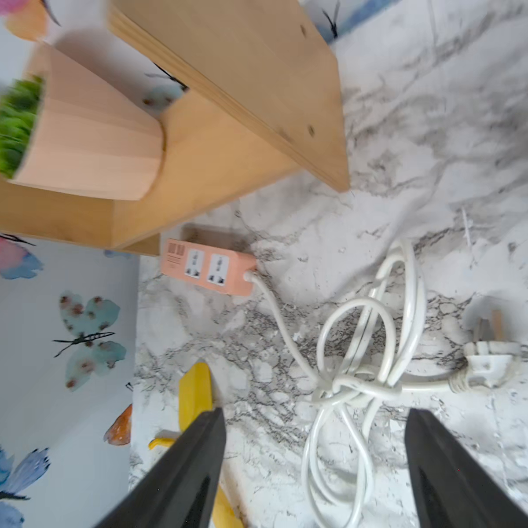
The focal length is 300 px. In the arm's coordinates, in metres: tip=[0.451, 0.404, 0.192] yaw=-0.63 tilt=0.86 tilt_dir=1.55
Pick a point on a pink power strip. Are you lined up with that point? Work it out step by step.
Pink power strip: pixel (209, 266)
Spot straight below the gripper: (431, 370)
Gap right in the image ≈ -0.241 m
Gap up in the image ≈ 0.099 m
Image right, in the arm's axes = (cos(yaw), sin(yaw)) = (cos(-0.63), sin(-0.63)) = (0.808, -0.589)
Image up, in the arm's axes = (-sin(yaw), cos(yaw)) = (0.589, 0.808)
Move = gap right × image right + gap up × image up = -0.241 × (0.808, -0.589) + 0.099 × (0.589, 0.808) = (-0.136, 0.222) m
Goal = tip + move = (0.451, 0.404) + (-0.136, 0.222) = (0.315, 0.626) m
Length of the move = √((-0.136)² + 0.222²) = 0.260 m
Lined up (within 0.02 m)? 0.260 ≥ 0.02, so no
